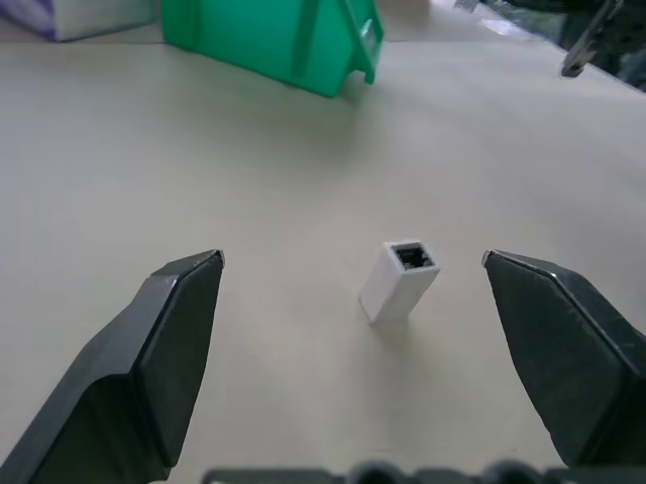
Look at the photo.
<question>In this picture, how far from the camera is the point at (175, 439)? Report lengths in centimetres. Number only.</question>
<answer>7.1</answer>
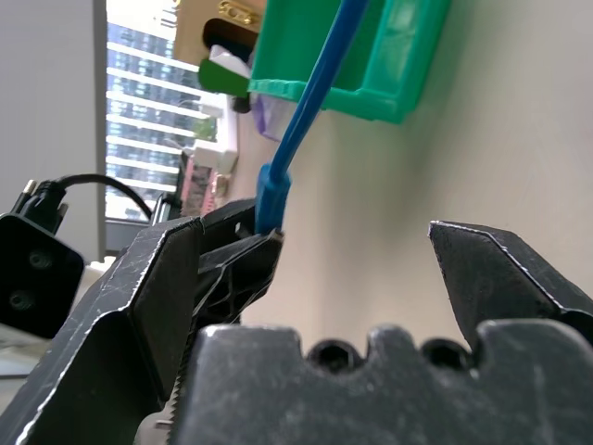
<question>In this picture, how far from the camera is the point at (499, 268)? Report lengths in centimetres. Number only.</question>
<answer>7.2</answer>
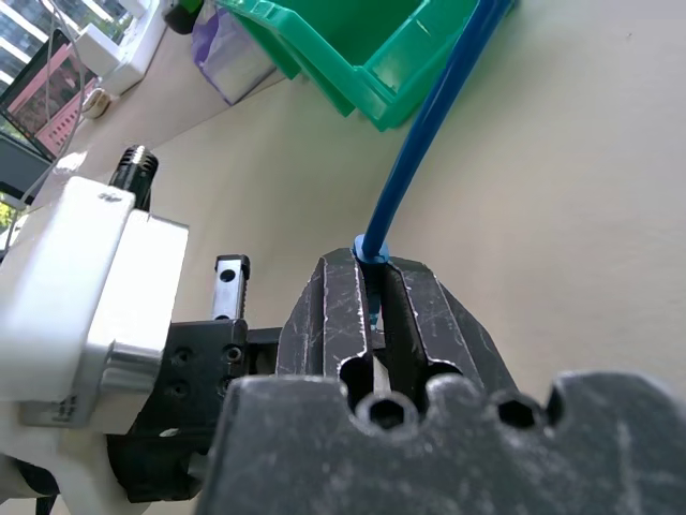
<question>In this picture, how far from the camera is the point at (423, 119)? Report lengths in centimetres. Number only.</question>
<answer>7.8</answer>
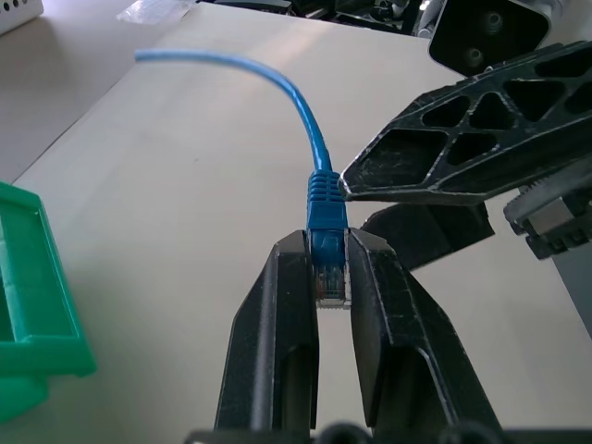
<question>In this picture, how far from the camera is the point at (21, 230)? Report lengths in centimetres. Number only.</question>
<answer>18.1</answer>
